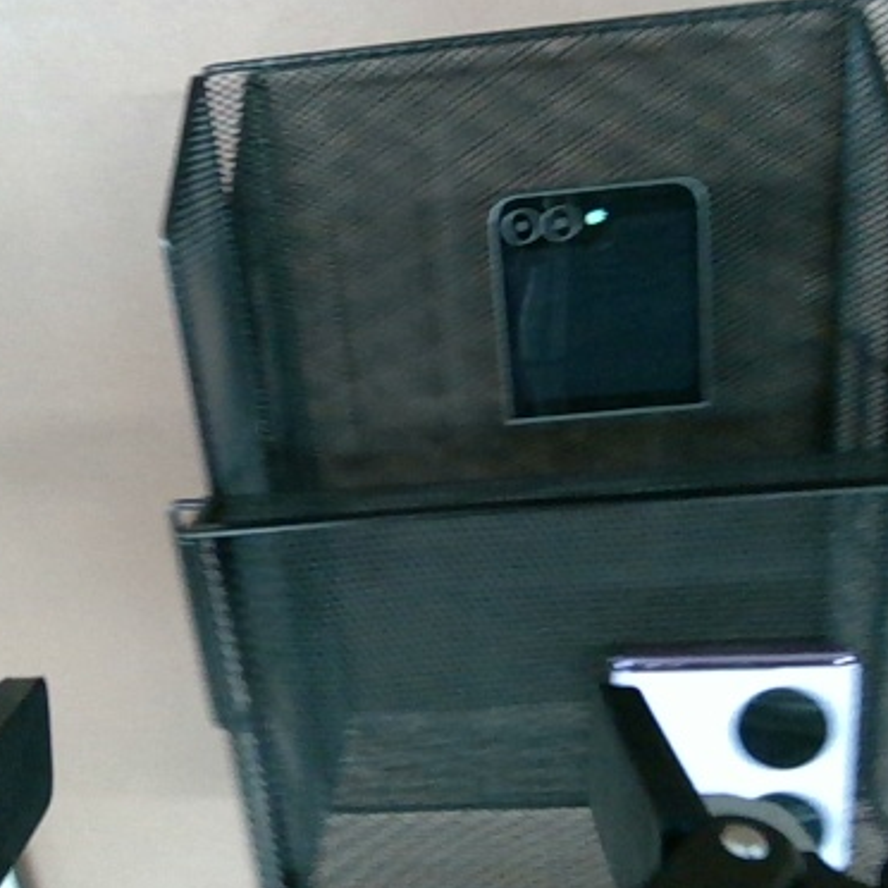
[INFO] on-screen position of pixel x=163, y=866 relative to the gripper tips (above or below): Below.
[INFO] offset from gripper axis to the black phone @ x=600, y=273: 8.4 cm right, 7.5 cm up.
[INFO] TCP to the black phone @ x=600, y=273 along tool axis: 16.1 cm.
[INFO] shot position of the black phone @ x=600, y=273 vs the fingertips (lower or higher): Higher.
